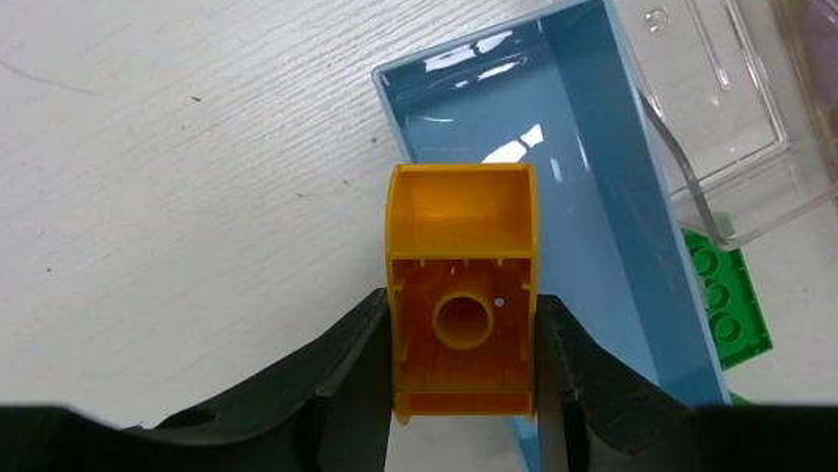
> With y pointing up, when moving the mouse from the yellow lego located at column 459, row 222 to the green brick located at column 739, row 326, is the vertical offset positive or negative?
Negative.
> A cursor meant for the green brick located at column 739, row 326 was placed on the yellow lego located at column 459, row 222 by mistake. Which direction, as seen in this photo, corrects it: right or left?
Right.
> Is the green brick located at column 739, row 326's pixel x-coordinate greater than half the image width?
Yes.
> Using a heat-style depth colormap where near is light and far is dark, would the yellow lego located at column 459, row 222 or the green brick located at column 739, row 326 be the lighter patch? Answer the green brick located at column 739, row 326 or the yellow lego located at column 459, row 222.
The yellow lego.
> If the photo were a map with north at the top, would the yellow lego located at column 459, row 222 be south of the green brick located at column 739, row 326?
No.
